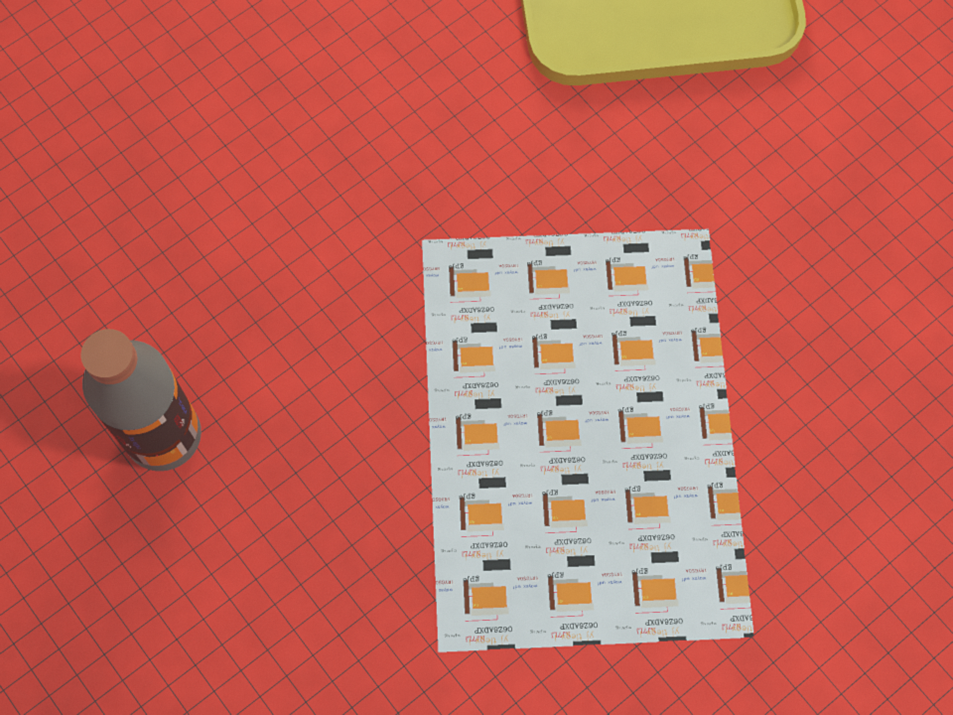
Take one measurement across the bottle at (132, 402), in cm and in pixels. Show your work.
Physical size ≈ 5.1 cm
Endpoints: (104, 424), (172, 373)
Size in pixels = √((172 − 104)² + (424 − 373)²) = 85 px
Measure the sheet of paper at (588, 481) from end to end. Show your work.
Physical size ≈ 29.5 cm
Endpoints: (576, 234), (596, 643)
Size in pixels = √((596 − 576)² + (643 − 234)²) = 409 px
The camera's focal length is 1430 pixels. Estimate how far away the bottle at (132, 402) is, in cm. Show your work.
Depth = focal length × physical size ÷ size in pixels = 1430 × 5.1 ÷ 85 = 85.8 cm
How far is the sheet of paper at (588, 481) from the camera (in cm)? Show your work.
Depth = focal length × physical size ÷ size in pixels = 1430 × 29.5 ÷ 409 = 103.1 cm
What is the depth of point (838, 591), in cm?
96.1
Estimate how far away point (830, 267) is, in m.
1.039
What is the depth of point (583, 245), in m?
1.041
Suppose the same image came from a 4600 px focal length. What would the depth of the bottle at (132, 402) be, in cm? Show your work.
Depth = focal length × physical size ÷ size in pixels = 4600 × 5.1 ÷ 85 = 276.0 cm
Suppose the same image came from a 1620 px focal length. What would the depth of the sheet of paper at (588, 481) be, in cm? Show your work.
Depth = focal length × physical size ÷ size in pixels = 1620 × 29.5 ÷ 409 = 116.8 cm
